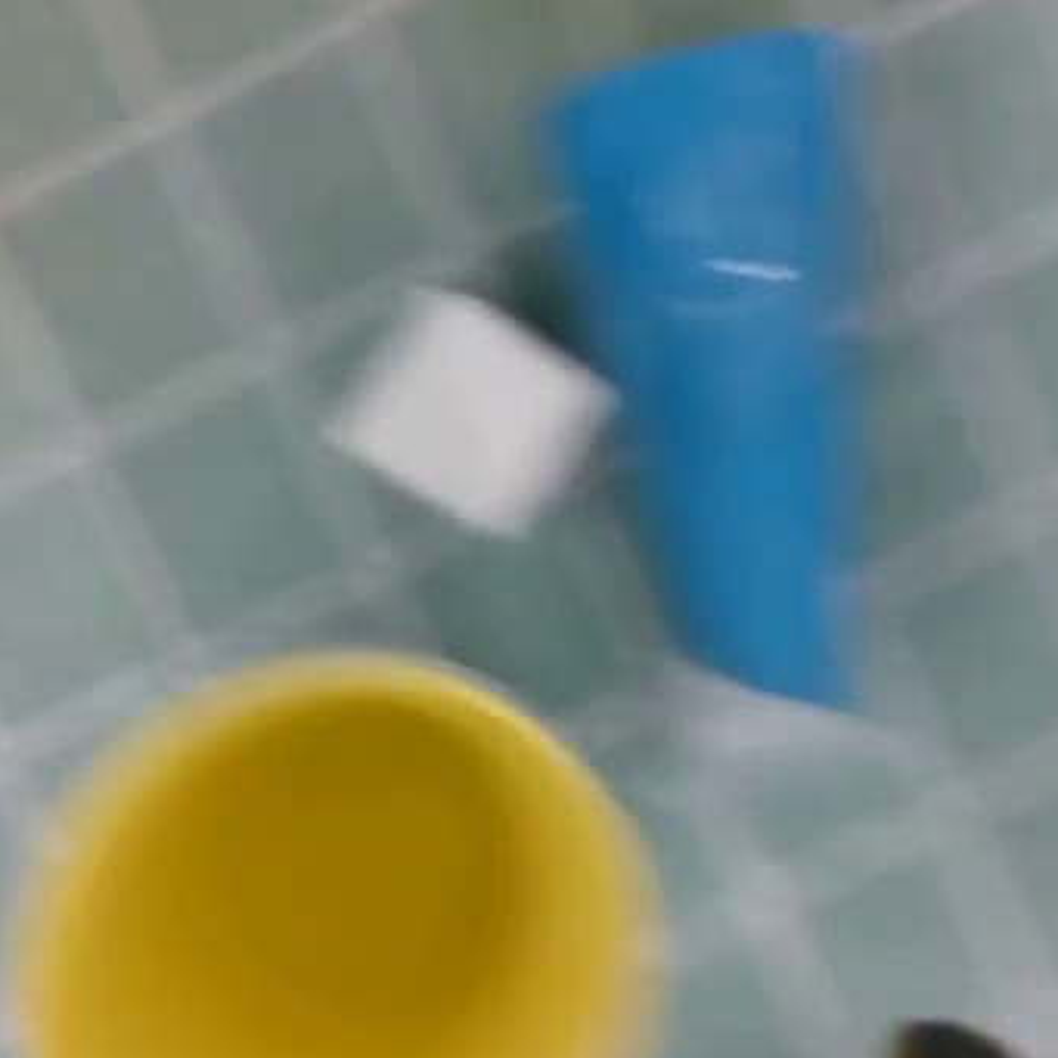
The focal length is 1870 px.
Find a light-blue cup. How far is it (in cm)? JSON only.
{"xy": [708, 159], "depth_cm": 32.9}
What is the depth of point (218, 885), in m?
0.318
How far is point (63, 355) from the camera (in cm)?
37.2
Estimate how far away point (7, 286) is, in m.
0.371
